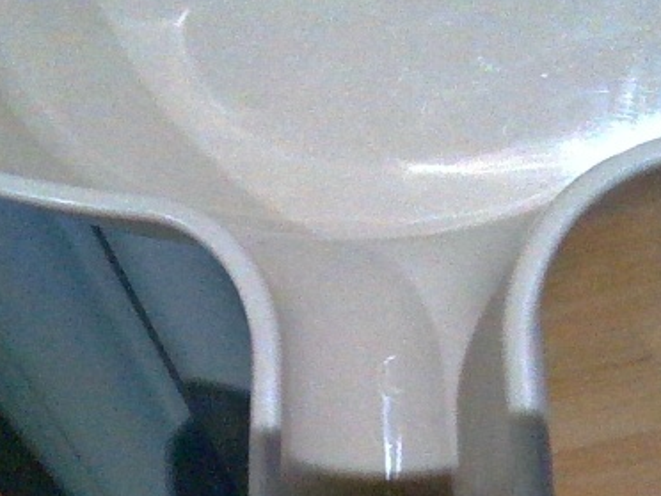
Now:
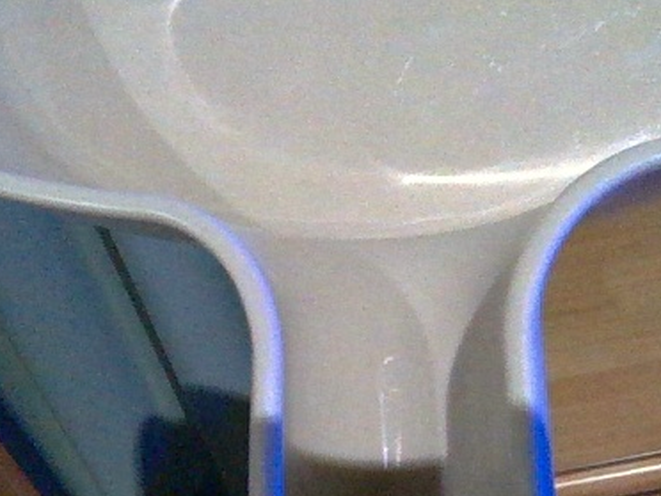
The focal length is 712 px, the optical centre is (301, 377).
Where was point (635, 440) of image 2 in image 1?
out of view
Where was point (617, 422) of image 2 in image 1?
out of view
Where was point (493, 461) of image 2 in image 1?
on the gripper
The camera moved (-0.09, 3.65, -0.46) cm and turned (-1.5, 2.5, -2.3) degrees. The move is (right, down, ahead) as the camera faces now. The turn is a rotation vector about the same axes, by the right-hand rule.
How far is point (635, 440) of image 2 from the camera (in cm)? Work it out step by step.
Match in image 1: out of view, so can't triangulate
Depth ≈ 41.9 cm
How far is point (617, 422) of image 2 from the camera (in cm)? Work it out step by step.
Match in image 1: out of view, so can't triangulate
Depth ≈ 43.3 cm
